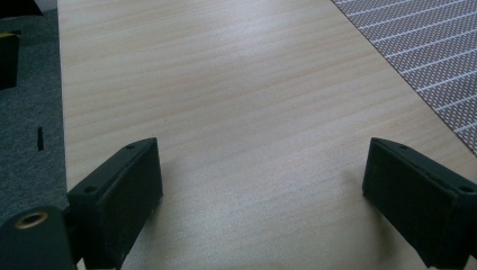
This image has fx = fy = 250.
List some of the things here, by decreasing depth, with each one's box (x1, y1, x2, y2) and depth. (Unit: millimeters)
1. black object: [0, 32, 19, 90], 941 mm
2. gray woven placemat: [332, 0, 477, 154], 142 mm
3. black object: [362, 138, 477, 269], 67 mm
4. black object: [0, 138, 162, 270], 63 mm

